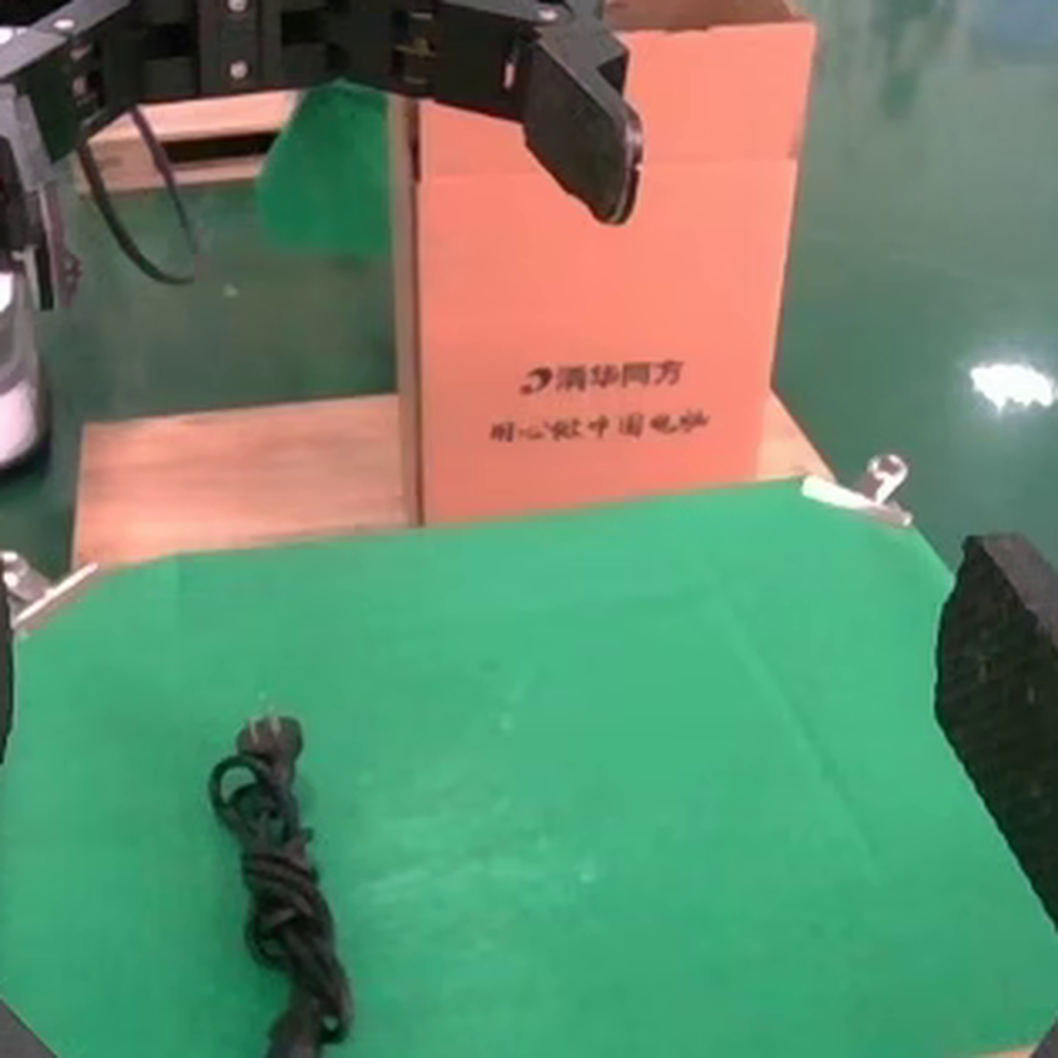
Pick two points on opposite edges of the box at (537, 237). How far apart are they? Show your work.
True span ≈ 40.5 cm
Endpoints: (403, 243), (788, 227)
Apparent span = √((788 − 403)² + (243 − 227)²) = 385 px
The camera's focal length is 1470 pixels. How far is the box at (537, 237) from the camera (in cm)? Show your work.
Distance from the camera = focal length × true span ÷ apparent span = 1470 × 40.5 ÷ 385 = 154.6 cm
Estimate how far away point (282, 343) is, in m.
2.642
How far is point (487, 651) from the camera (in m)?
0.866
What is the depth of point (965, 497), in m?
1.948
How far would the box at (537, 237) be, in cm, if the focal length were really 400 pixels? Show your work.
Distance from the camera = focal length × true span ÷ apparent span = 400 × 40.5 ÷ 385 = 42.1 cm
